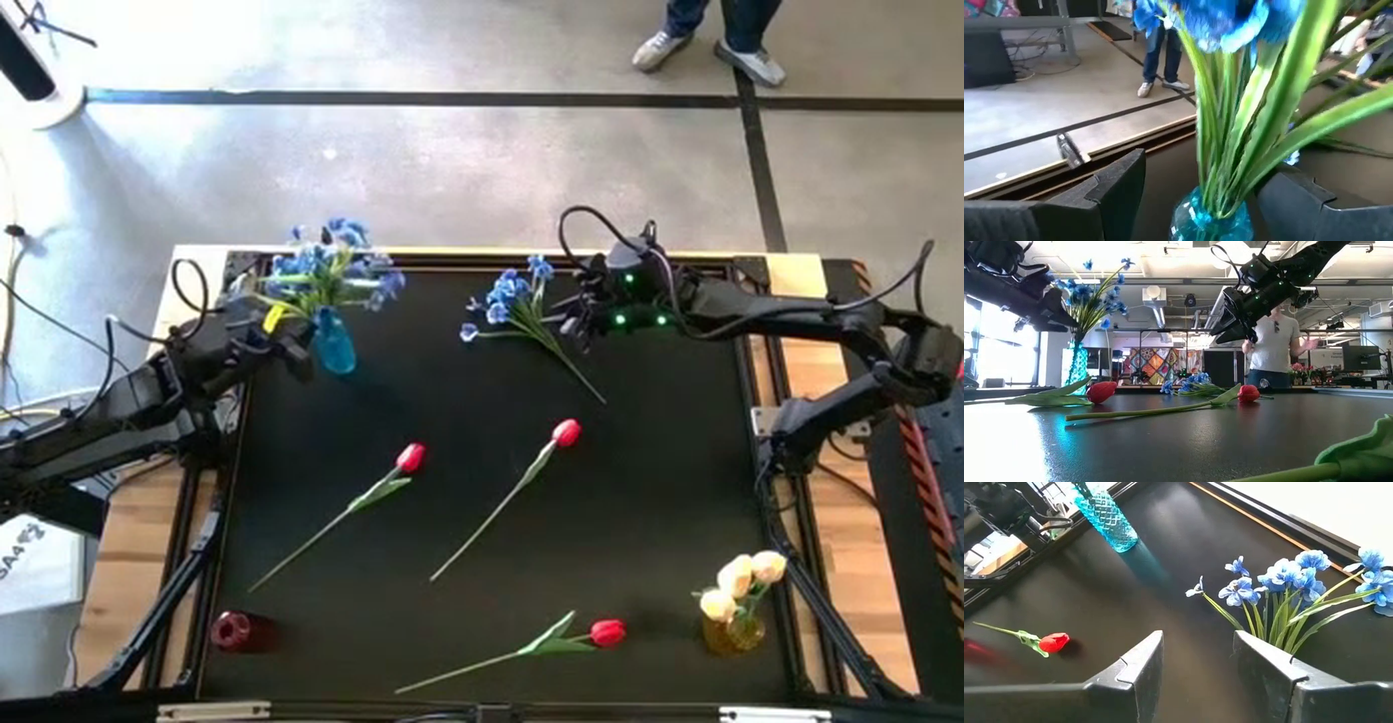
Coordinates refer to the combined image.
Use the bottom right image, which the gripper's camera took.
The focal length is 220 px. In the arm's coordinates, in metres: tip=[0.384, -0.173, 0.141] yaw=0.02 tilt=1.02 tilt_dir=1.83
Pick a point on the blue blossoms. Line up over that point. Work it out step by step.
Blue blossoms: at (1286, 576)
Spot straight below the gripper: (1244, 697)
Error right in the image ≈ 0.064 m
Error up in the image ≈ 0.101 m
Image right, in the arm's axes = (cos(yaw), sin(yaw)) = (cos(0.02), sin(0.02)) = (1.000, 0.020)
Image up, in the arm's axes = (-sin(yaw), cos(yaw)) = (-0.020, 1.000)
Move = error right × image right + error up × image up = 0.064 × (1.000, 0.020) + 0.101 × (-0.020, 1.000) = (0.062, 0.102) m
Goal = tip + move = (0.384, -0.173) + (0.062, 0.102) = (0.446, -0.071) m
Distance to move = √(0.062² + 0.102²) = 0.119 m
Lined up already (within 0.02 m)? 0.119 ≥ 0.02, so no
